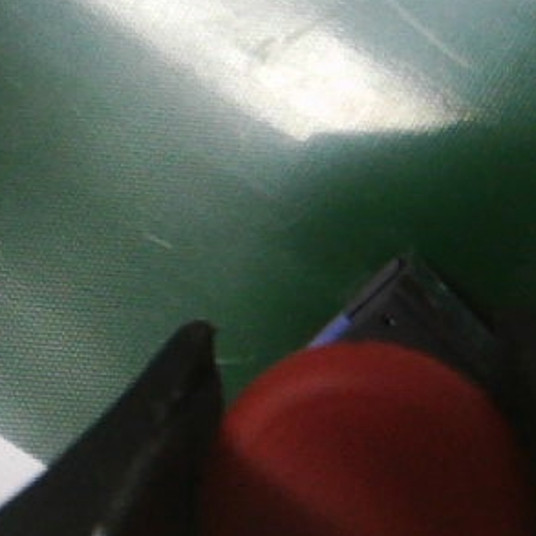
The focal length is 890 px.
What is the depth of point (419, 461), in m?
0.09
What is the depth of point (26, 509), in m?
0.07
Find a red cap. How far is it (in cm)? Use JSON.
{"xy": [368, 476], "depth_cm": 9.1}
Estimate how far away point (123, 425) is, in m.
0.09
